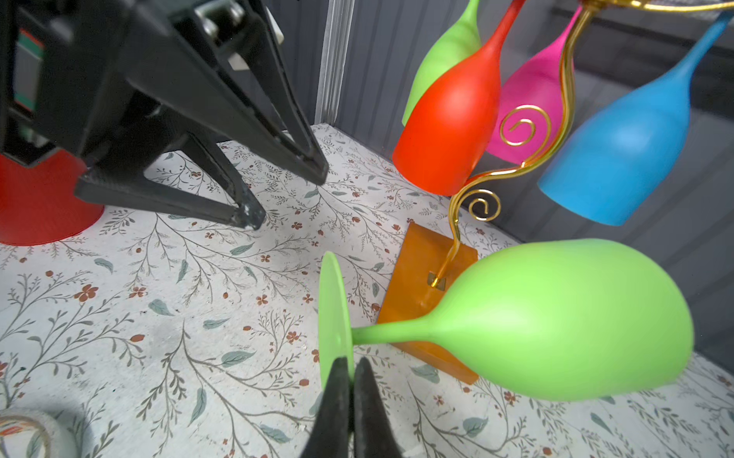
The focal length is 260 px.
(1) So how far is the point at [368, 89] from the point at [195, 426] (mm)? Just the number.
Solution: 694
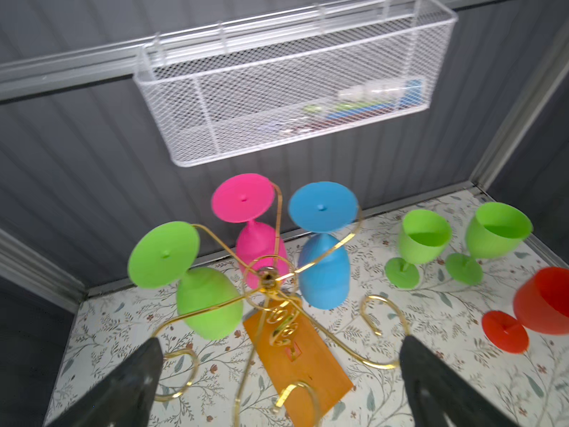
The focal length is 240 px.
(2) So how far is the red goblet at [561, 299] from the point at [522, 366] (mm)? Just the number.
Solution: 139
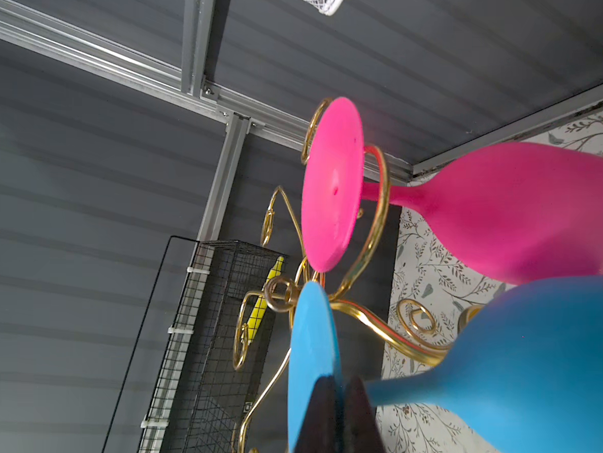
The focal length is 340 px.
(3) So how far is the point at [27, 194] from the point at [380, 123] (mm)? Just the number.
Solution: 562
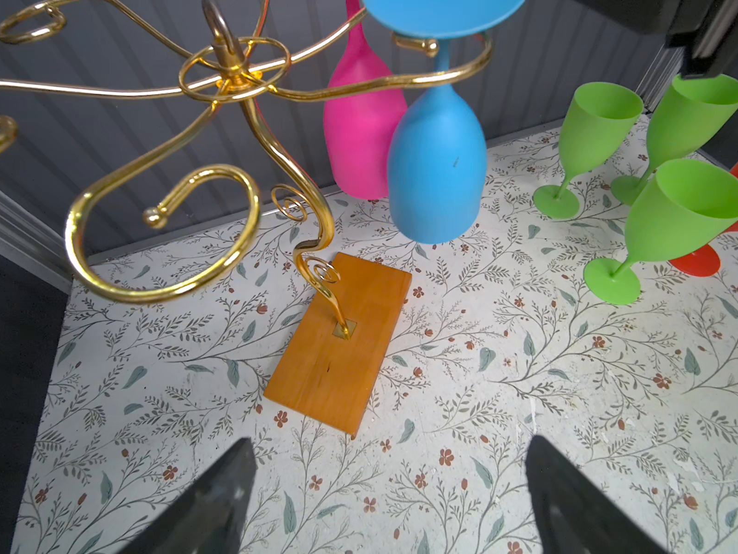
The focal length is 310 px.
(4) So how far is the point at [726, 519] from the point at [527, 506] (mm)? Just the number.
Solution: 192
